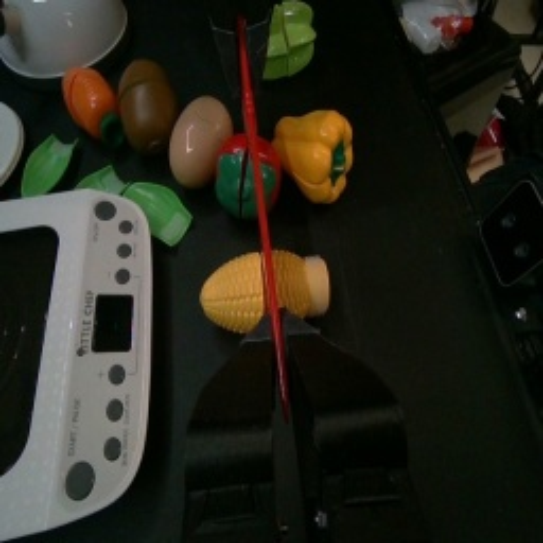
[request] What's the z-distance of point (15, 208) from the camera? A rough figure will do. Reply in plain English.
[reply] Maybe 23 cm.
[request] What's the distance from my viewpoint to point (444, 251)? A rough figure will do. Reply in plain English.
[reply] 24 cm.
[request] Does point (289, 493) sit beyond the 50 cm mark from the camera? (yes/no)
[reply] No
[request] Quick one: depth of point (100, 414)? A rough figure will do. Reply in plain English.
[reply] 18 cm or so.
